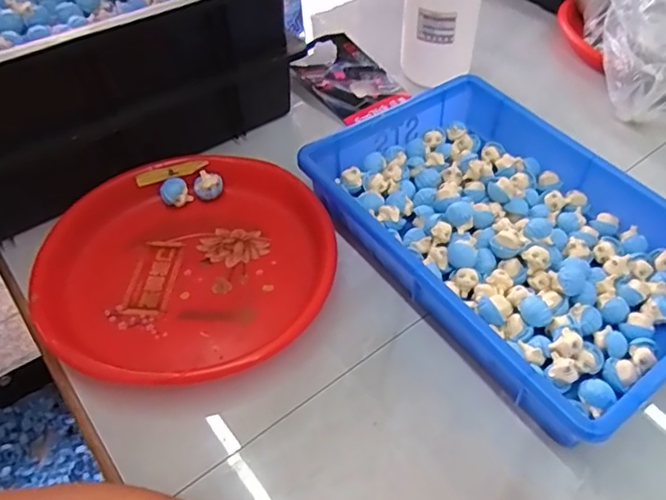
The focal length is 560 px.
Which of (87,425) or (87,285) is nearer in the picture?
(87,425)

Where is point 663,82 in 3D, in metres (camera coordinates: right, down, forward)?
(0.382, -0.194, 0.618)

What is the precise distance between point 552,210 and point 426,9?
0.275m

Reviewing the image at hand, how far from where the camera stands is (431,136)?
0.614 meters

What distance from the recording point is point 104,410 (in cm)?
44.6

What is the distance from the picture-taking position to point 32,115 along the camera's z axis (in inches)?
19.18

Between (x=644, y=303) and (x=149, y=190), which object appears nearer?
(x=644, y=303)

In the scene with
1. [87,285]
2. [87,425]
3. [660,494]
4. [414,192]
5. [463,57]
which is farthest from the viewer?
[463,57]

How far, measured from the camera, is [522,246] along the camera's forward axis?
497 millimetres

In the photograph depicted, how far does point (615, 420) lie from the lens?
36.4 cm

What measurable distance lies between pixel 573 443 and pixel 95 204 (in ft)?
1.534

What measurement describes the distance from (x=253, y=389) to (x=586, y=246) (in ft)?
1.073

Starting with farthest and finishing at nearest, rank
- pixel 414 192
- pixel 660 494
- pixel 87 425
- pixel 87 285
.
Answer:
1. pixel 414 192
2. pixel 87 285
3. pixel 87 425
4. pixel 660 494

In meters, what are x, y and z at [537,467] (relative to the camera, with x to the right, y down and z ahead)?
(0.151, 0.160, 0.400)

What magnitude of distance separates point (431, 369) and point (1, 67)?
408mm

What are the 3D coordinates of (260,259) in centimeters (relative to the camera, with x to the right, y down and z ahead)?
(-6.8, 0.9, 53.2)

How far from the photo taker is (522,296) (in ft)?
1.541

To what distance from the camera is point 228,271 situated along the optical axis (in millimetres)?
526

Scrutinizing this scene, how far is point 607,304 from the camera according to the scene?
1.540ft

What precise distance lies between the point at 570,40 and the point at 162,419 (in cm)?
71.0

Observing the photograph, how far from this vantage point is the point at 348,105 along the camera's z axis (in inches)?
26.69

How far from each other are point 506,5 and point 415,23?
0.275 m

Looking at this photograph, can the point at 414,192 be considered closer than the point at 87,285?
No
